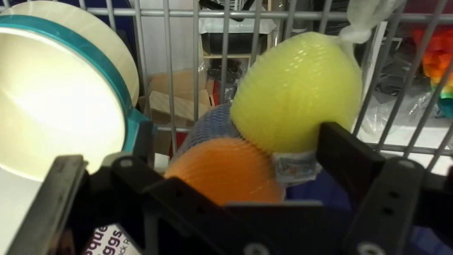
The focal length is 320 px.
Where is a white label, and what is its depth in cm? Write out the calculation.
Pixel: (296, 169)
Edges: (275, 169), (317, 166)
Size in pixels = √((317 - 275)² + (169 - 166)²) = 42 px
True size ≈ 2.2 cm
Depth = focal length × true size / size in pixels = 320 × 2.2 / 42 = 16.8 cm
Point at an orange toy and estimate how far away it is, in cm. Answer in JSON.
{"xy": [223, 167], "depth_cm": 15.3}
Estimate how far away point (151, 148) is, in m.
0.135
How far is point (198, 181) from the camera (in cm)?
14.7
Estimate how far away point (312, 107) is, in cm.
15.4
